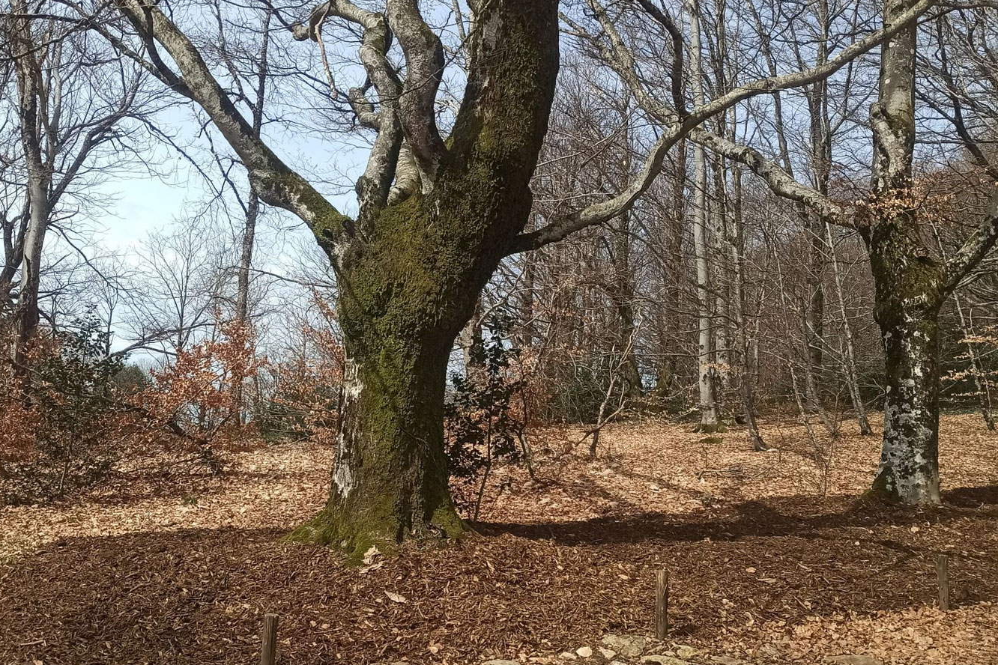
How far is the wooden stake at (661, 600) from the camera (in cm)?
486.3
